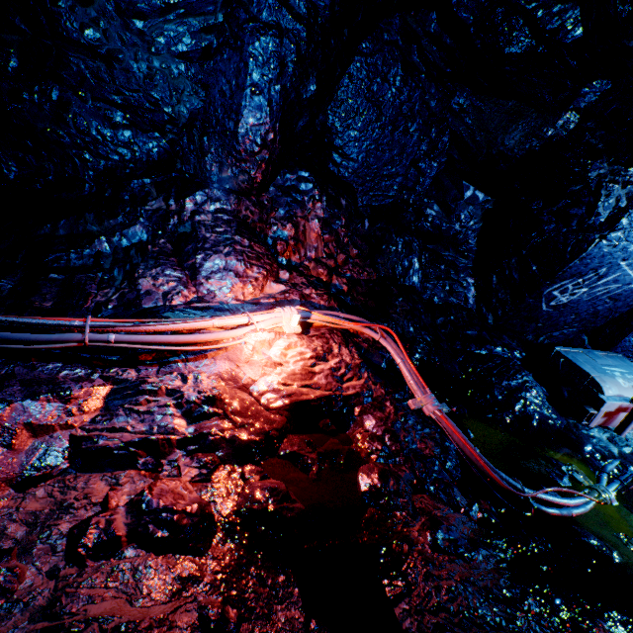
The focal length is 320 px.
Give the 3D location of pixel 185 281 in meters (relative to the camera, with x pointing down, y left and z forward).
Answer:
(-0.40, 1.49, 3.60)

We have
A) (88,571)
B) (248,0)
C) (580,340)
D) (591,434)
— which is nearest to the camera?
(88,571)

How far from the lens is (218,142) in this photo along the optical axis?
159 inches

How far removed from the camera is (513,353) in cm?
541

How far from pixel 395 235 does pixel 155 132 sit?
347 cm

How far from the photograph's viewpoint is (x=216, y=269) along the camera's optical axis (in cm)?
376

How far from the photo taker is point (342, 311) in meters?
4.26

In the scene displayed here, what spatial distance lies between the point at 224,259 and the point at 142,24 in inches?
90.8

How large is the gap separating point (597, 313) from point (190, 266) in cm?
656

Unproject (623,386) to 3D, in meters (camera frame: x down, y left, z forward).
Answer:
(1.02, -4.47, 4.61)

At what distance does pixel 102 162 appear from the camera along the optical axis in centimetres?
382

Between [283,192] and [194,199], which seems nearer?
[194,199]

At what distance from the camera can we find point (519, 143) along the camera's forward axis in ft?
12.4

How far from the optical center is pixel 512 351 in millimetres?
5410

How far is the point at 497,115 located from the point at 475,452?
377 centimetres

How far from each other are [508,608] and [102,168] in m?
5.55

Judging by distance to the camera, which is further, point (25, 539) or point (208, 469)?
point (208, 469)

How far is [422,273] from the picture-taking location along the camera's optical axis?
5.33 m

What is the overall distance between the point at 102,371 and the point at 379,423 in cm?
252

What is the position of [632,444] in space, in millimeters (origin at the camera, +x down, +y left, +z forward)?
(1764, -4353, 4359)

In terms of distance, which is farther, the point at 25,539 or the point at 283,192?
the point at 283,192

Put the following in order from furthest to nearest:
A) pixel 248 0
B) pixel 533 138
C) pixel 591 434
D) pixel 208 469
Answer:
pixel 591 434 → pixel 533 138 → pixel 248 0 → pixel 208 469

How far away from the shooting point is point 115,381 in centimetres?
257
